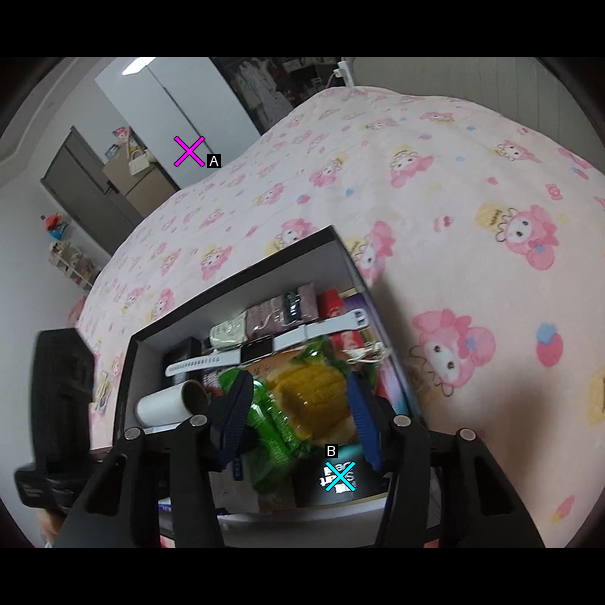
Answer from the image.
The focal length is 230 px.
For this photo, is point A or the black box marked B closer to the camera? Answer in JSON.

{"estimate": "black box marked B"}

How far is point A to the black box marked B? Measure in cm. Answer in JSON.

{"estimate_cm": 199.2}

